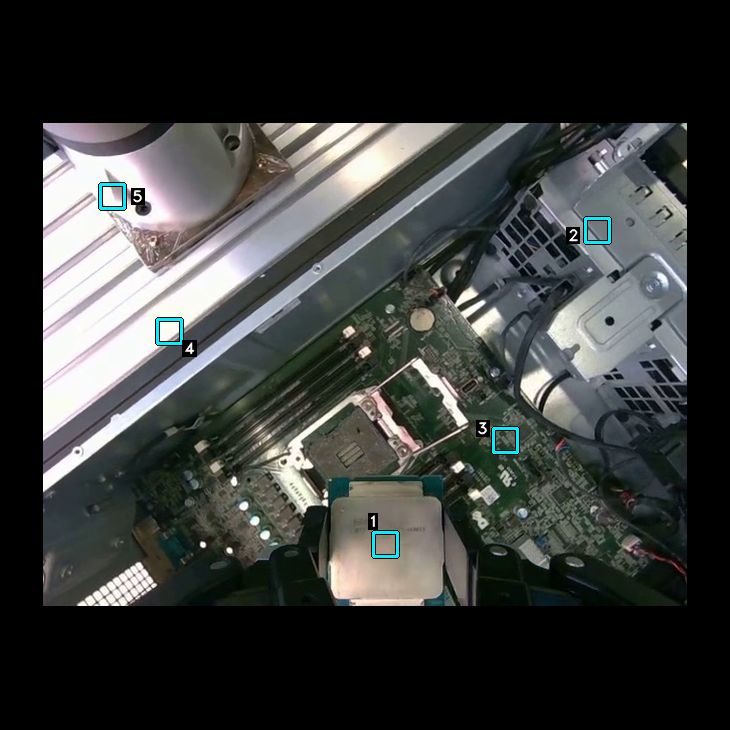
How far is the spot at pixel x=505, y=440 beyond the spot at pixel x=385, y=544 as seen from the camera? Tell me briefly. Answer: Looks like 17.2 cm.
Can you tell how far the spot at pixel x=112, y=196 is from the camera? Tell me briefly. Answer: 31.7 cm.
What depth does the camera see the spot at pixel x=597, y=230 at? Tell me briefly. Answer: That's 25.2 cm.
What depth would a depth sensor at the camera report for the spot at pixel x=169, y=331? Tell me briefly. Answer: About 35.5 cm from the camera.
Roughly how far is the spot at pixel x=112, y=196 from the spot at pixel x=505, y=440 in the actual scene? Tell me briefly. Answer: They're about 37.3 cm apart.
